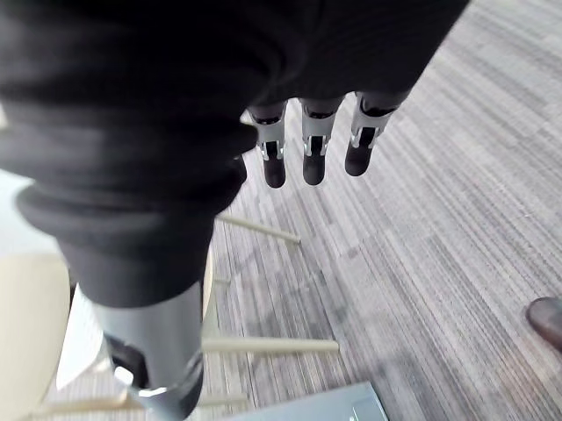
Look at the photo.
camera distance: the spot at (543, 176) less than the spot at (489, 120)? yes
Which of the spot at (246, 291) and the spot at (336, 312) is at the front, depth-wise? spot at (336, 312)
How far off is the spot at (279, 334) from whoever took this picture? (in cm) No need to be exact. Number only. 88
